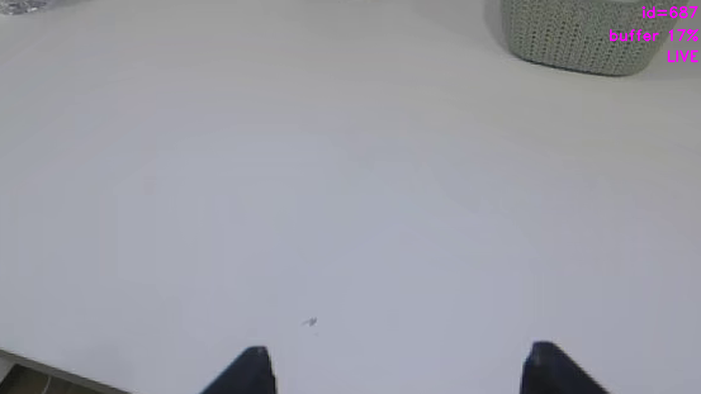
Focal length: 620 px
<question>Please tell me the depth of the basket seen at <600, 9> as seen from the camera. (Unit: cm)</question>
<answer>47.3</answer>
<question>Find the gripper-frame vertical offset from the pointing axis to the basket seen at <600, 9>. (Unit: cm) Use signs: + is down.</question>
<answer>-3.0</answer>
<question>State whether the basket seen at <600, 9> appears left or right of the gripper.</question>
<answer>right</answer>
